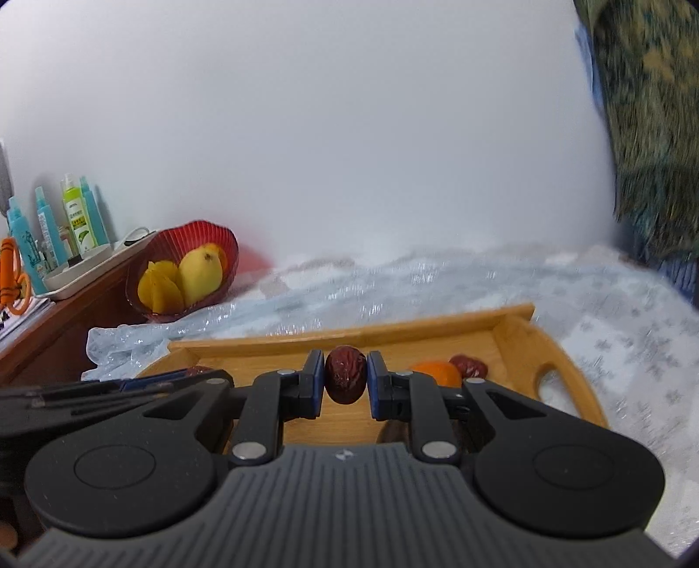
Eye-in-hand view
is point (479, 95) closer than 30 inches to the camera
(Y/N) Y
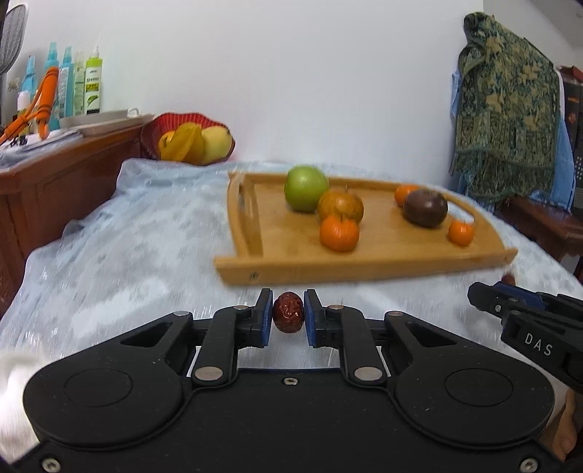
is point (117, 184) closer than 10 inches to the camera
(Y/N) N
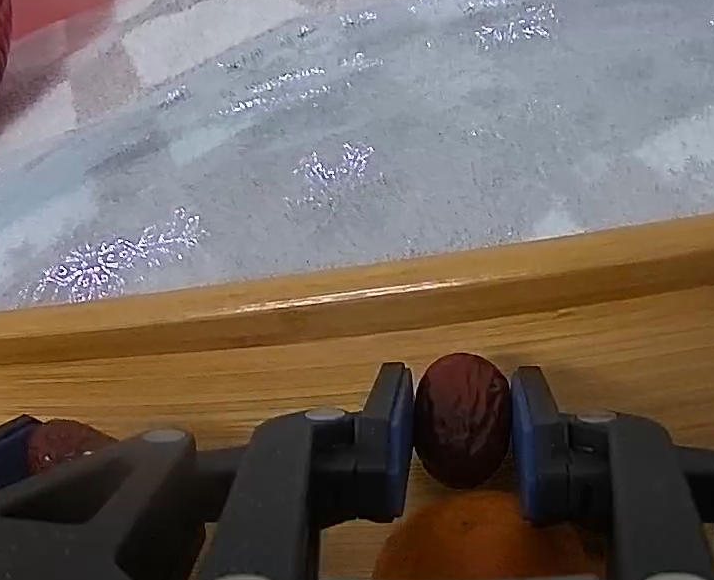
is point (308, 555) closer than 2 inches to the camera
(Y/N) N
